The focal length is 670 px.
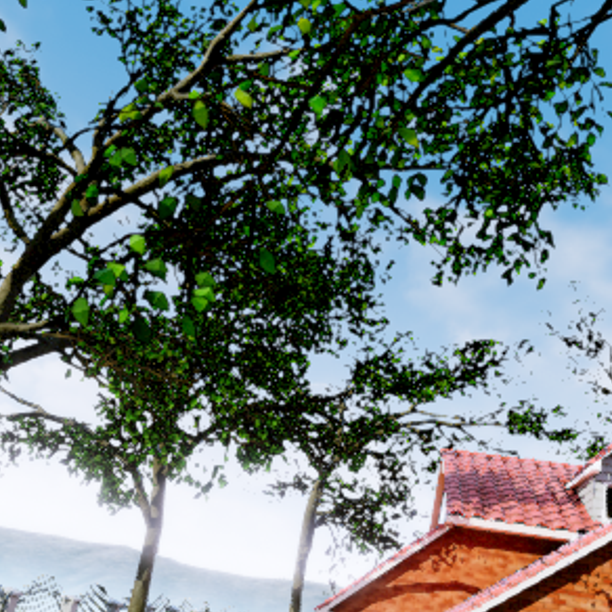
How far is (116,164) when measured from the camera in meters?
3.48

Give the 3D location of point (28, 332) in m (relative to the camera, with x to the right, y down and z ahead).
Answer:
(-4.96, 0.54, 12.02)

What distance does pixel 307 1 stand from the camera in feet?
12.0

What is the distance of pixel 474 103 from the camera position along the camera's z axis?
6.72 meters

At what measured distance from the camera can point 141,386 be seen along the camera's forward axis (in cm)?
1114

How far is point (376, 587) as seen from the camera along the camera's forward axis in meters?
17.6

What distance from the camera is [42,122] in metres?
16.5

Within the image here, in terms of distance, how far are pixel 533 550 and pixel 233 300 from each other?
10.6m

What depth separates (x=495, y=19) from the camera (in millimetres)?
4979

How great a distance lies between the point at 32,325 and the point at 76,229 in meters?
2.54

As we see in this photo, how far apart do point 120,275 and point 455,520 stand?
54.2ft

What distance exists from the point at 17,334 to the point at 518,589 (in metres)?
10.2

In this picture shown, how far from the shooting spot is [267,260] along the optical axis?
3477 millimetres

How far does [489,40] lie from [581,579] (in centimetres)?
975

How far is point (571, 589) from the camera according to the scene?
11796 millimetres

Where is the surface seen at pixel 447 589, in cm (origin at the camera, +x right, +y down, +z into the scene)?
(386, 780, 1741)

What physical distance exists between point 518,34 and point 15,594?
15.5 m

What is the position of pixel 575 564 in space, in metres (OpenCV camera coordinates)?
(5.03, 4.87, 11.99)
